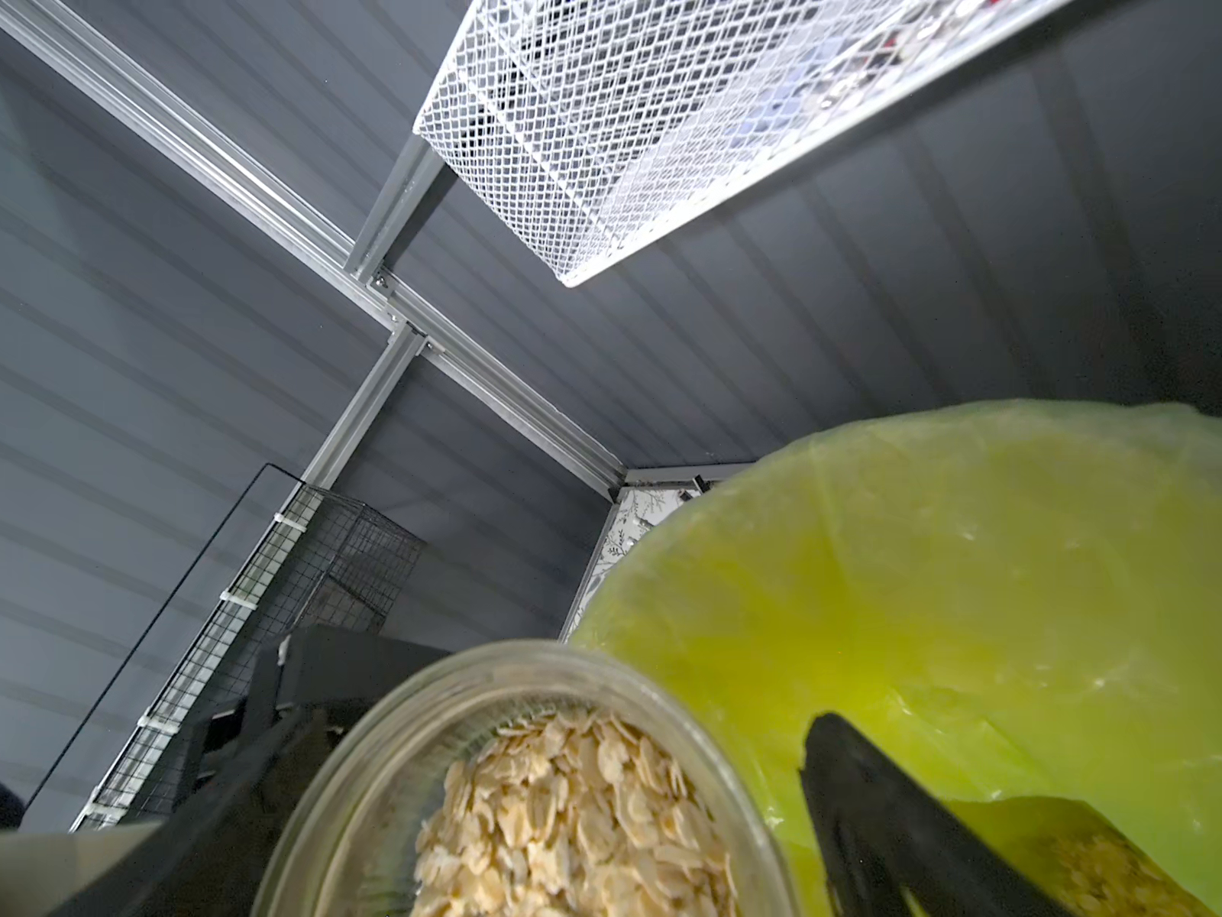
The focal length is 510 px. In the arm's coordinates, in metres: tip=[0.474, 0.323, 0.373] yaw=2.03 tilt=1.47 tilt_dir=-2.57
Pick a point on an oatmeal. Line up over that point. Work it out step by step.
Oatmeal: pixel (574, 811)
Where the gripper would land: (572, 744)
Offset right in the picture: about -0.008 m
Offset up in the picture: about -0.006 m
Picture right, in the arm's axes = (cos(yaw), sin(yaw)) = (cos(2.03), sin(2.03)) = (-0.443, 0.896)
Picture up, in the arm's axes = (-sin(yaw), cos(yaw)) = (-0.896, -0.443)
Move = offset right * picture right + offset up * picture up = -0.008 * (-0.443, 0.896) + (-0.006) * (-0.896, -0.443) = (0.009, -0.005) m
Goal = tip + move = (0.474, 0.323) + (0.009, -0.005) = (0.483, 0.318) m
Distance to move = sqrt(0.009^2 + (-0.005)^2) = 0.010 m
Lined up before moving (within 0.02 m)? 0.010 < 0.02, so yes
